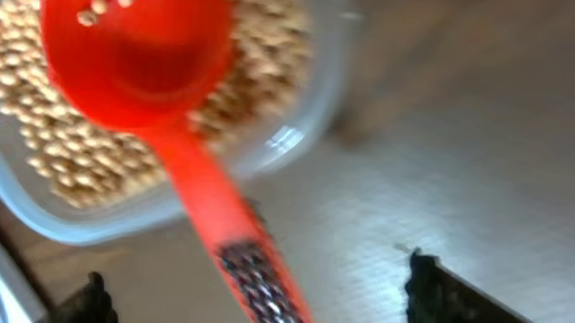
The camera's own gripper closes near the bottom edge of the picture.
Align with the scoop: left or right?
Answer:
left
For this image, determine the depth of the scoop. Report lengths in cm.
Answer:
around 15.3 cm
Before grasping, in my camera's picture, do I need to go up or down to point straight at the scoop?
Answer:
up
